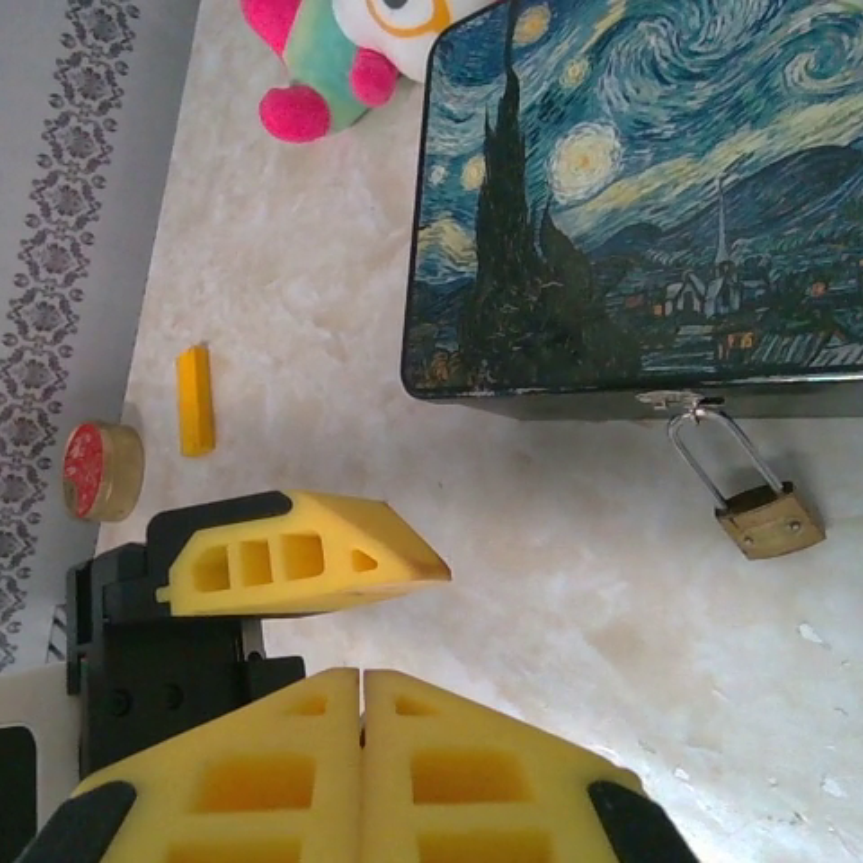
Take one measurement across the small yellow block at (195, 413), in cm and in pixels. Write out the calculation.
Real span ≈ 9.3 cm
Opposite edges: (192, 348), (198, 456)
Span in pixels = sqrt((198 - 192)^2 + (456 - 348)^2) = 108 px
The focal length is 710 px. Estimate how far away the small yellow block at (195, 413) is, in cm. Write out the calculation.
Distance from the camera = focal length * real span / span in pixels = 710 * 9.3 / 108 = 61.1 cm
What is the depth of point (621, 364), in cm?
25.0
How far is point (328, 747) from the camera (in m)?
0.070
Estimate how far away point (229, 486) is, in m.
0.564
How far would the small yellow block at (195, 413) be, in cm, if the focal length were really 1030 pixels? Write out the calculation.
Distance from the camera = focal length * real span / span in pixels = 1030 * 9.3 / 108 = 88.7 cm
